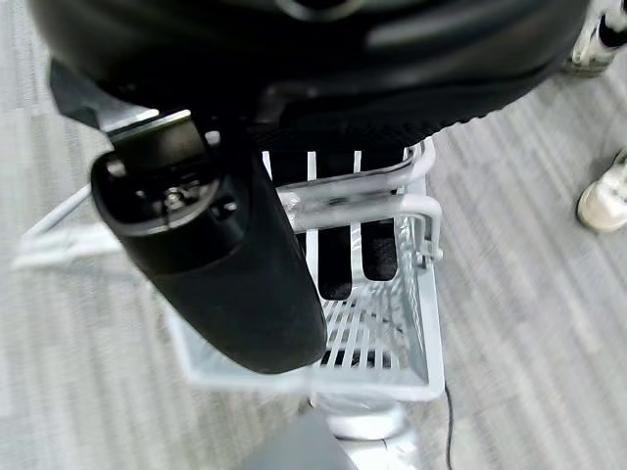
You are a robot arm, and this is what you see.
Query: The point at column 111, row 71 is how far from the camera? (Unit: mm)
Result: About 46 millimetres.
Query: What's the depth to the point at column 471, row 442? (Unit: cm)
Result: 56.2 centimetres or so.
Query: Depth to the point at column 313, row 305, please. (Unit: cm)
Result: The point at column 313, row 305 sits about 7.6 centimetres away.
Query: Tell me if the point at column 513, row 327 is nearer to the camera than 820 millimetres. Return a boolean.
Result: true
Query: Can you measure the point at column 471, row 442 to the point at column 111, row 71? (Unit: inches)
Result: Estimated: 29.1 inches.
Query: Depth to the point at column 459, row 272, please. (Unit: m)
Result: Its depth is about 0.636 metres.
